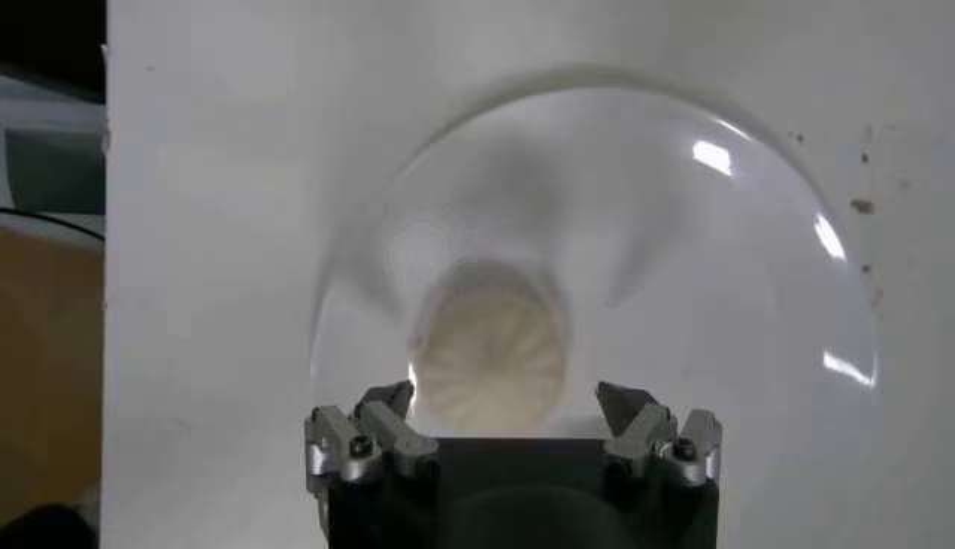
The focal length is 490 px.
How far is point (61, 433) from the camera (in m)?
0.865
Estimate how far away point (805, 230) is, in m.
0.280
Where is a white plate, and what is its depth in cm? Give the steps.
Pixel: (602, 187)
Edges: (368, 204), (878, 386)
Apparent size = sqrt((878 - 368)^2 + (386 - 204)^2) = 542 px
Real size: about 31.0 cm
Distance from the camera = focal length * real size / apparent size = 490 * 31.0 / 542 = 28.0 cm
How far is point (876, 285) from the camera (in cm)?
30.6
